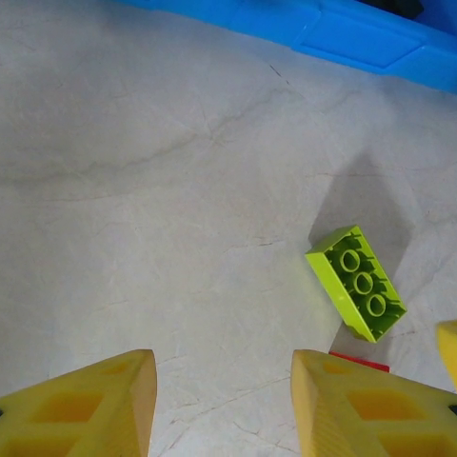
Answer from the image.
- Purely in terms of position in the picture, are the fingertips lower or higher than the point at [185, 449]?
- In the picture, the fingertips appear higher than the point at [185, 449].
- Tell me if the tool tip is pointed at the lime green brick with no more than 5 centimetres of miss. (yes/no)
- no
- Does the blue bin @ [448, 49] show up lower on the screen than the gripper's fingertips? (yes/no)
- No.
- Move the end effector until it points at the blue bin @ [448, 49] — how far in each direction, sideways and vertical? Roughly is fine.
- Before approaching the blue bin, the arm must first move 14 centimetres right and 7 centimetres up.
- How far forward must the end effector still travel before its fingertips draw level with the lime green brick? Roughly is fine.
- To be level with the lime green brick, the gripper must still advance 13 centimetres.
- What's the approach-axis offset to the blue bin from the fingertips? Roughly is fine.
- The remaining forward travel before the fingers are even with the blue bin is 18 centimetres.
